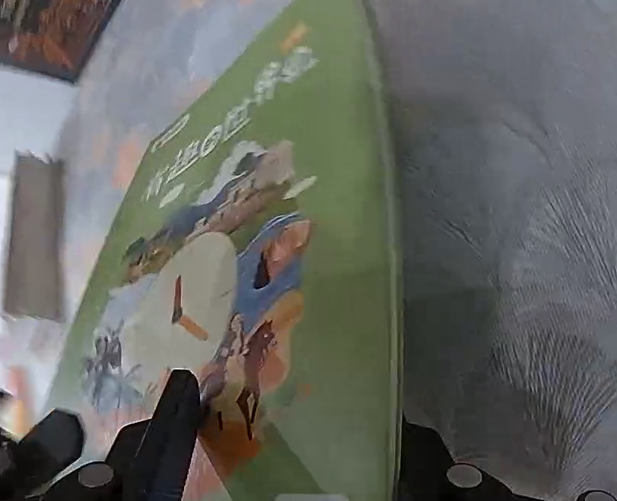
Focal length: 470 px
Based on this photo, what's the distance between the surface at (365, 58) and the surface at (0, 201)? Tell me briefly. Just about 84.6 inches.
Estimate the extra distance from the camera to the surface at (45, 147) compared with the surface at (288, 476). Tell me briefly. 22.7 inches, approximately.
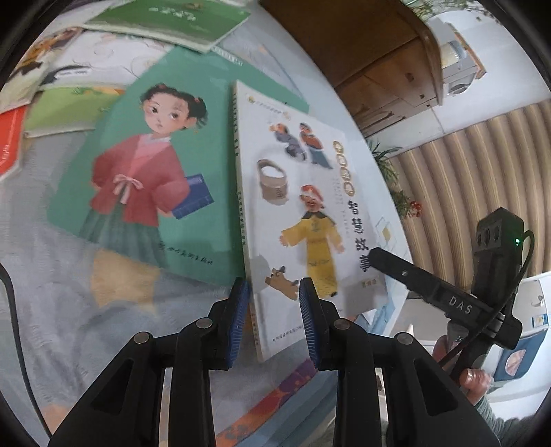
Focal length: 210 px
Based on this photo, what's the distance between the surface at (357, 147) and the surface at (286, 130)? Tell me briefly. Just about 7.0 inches.
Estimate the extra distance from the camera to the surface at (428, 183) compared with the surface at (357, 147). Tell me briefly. 36.8 inches, approximately.
